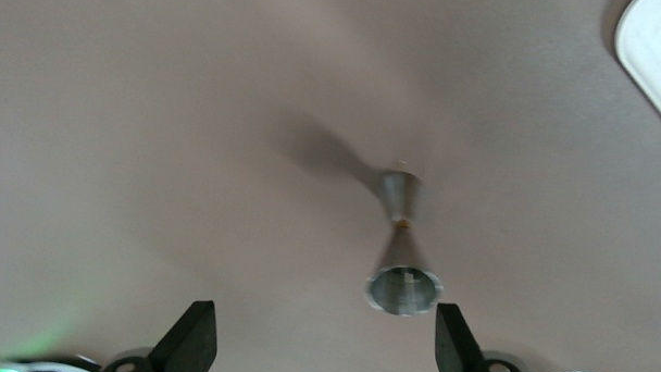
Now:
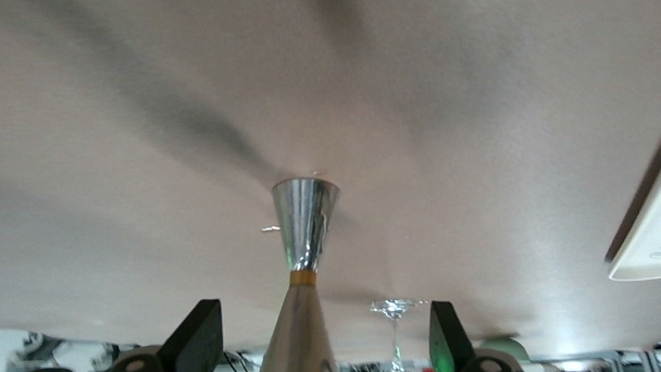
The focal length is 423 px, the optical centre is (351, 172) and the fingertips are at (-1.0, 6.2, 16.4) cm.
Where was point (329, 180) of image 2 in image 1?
[414, 173]
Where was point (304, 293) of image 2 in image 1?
[403, 231]
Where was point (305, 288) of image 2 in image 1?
[403, 229]
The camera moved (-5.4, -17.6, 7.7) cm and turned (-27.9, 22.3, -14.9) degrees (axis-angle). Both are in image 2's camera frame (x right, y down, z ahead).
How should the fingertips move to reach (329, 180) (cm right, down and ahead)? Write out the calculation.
Match in image 1: (414, 173)
Lens distortion: small
With the camera's turn undone = (414, 173) rotated by (27.9, -22.3, 14.9) degrees = (270, -57)
Disparity in y = -57 - 180 = -237 px
Pixels from centre = -57 - 172 = -229 px
Depth = (focal length * move down - pixels from centre * move ahead) / disparity = (423 * (-17.6) - (-229) * 7.7) / (-237) = (-7444.8 - (-1763.3)) / (-237) = -5681.5 / (-237) = 24.0 cm
Right of the camera = (x - centre x) * depth / focal length = (329 - 351) * 24.0 / 423 = -1.2 cm
Down from the camera = (y - centre y) * depth / focal length = (180 - 172) * 24.0 / 423 = 0.5 cm
From the fingertips = (right, down, depth) - fingertips = (-1.2, 0.5, 24.0) - (-1.0, 6.2, 16.4) = (-0.2, -5.7, 7.6) cm
Between the fingers? no
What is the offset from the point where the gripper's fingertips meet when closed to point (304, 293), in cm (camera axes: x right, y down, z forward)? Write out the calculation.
Match in image 1: (403, 231)
Lens distortion: small
With the camera's turn undone = (403, 231) rotated by (27.9, -22.3, 14.9) degrees = (243, 6)
Disparity in y = 6 - 293 = -287 px
Pixels from centre = 6 - 172 = -166 px
Depth = (focal length * move down - pixels from centre * move ahead) / disparity = (423 * (-17.6) - (-166) * 7.7) / (-287) = (-7444.8 - (-1278.2)) / (-287) = -6166.6 / (-287) = 21.5 cm
Right of the camera = (x - centre x) * depth / focal length = (304 - 351) * 21.5 / 423 = -2.4 cm
Down from the camera = (y - centre y) * depth / focal length = (293 - 172) * 21.5 / 423 = 6.2 cm
From the fingertips = (right, down, depth) - fingertips = (-2.4, 6.2, 21.5) - (-1.0, 6.2, 16.4) = (-1.4, 0.0, 5.1) cm
Between the fingers? no
